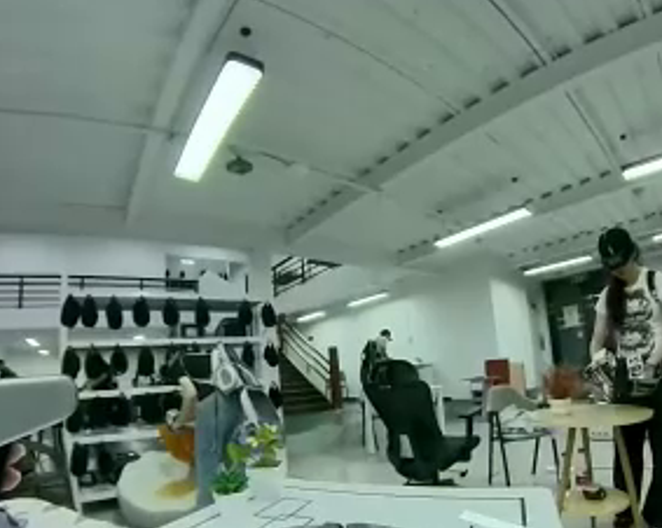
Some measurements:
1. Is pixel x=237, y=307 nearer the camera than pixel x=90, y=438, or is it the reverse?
pixel x=90, y=438
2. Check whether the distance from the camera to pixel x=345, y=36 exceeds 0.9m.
yes
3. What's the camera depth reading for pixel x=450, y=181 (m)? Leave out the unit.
3.72
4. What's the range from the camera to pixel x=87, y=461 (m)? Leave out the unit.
2.27
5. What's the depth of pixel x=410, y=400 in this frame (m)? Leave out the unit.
1.96
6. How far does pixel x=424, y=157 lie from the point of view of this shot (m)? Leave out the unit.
2.98
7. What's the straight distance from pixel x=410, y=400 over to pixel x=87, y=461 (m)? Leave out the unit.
2.61
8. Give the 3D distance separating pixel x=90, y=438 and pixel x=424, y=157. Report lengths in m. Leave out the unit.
3.59
